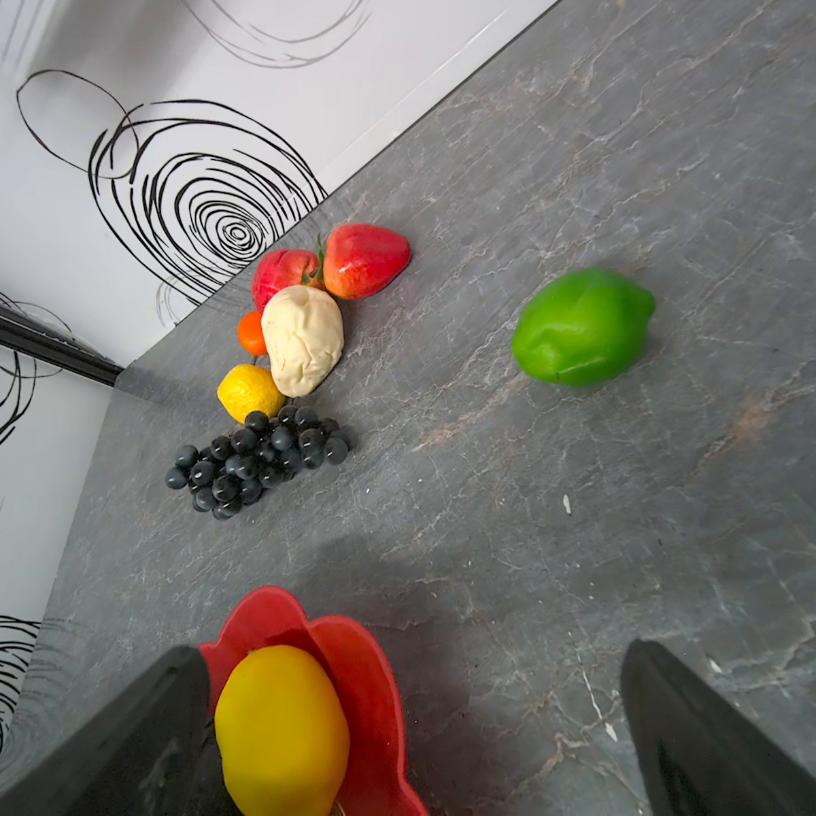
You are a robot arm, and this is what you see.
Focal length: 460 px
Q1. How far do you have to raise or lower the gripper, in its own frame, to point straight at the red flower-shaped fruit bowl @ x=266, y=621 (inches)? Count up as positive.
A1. -5.7

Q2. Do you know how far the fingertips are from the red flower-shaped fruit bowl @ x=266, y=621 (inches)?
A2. 8.5

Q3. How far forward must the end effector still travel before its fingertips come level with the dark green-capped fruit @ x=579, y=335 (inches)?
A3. 5.5

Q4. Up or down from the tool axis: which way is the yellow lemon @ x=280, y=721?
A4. down

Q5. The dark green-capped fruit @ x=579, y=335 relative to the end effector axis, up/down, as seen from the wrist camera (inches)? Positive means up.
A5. 0.8

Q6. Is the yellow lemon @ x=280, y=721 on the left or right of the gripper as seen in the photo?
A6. left

